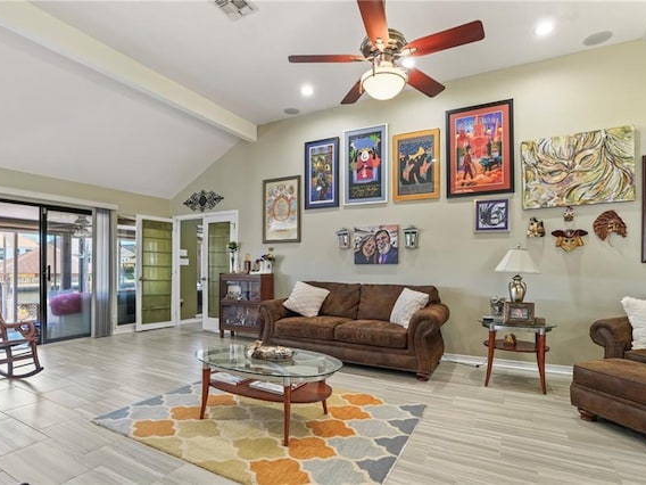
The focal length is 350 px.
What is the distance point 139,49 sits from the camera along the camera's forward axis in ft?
12.6

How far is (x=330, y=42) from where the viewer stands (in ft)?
12.0

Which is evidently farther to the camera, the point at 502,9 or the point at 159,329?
the point at 159,329

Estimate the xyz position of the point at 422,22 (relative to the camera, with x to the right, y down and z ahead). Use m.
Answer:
(0.96, -2.11, 3.33)

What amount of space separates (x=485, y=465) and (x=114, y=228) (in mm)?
6318

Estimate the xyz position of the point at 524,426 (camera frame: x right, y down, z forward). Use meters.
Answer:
(1.53, 1.39, 2.61)

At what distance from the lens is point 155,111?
16.6 ft

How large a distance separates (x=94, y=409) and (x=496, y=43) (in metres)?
5.19

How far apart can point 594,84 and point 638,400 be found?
324cm

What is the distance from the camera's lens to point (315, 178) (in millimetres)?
5416

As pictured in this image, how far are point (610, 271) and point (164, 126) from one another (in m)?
6.10

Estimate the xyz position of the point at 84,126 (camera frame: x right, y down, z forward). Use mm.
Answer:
(-3211, -1559, 4822)

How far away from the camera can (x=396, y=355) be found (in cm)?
373

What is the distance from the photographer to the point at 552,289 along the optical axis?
12.6 ft

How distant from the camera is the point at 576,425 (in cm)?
260

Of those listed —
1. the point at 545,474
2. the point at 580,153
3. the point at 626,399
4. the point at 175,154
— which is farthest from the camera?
the point at 175,154

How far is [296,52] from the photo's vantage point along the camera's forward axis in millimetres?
3870

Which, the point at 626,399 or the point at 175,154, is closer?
the point at 626,399

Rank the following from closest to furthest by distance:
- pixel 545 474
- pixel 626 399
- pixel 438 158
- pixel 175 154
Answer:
pixel 545 474 < pixel 626 399 < pixel 438 158 < pixel 175 154

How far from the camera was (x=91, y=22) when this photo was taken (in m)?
3.39

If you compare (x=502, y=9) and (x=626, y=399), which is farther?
(x=502, y=9)

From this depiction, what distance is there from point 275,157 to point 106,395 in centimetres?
401

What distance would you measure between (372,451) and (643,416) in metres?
1.82
